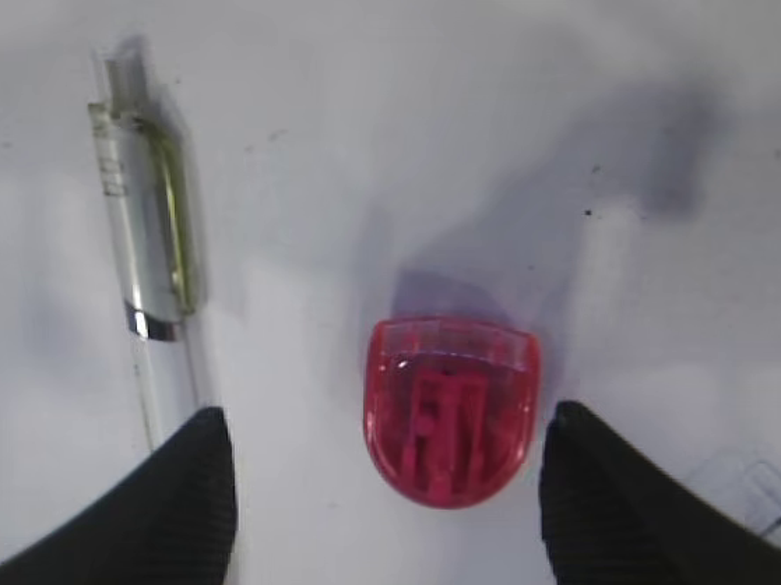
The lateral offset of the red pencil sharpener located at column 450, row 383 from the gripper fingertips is 15 millimeters right.
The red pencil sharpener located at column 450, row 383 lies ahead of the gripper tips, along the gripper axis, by 22 millimeters.
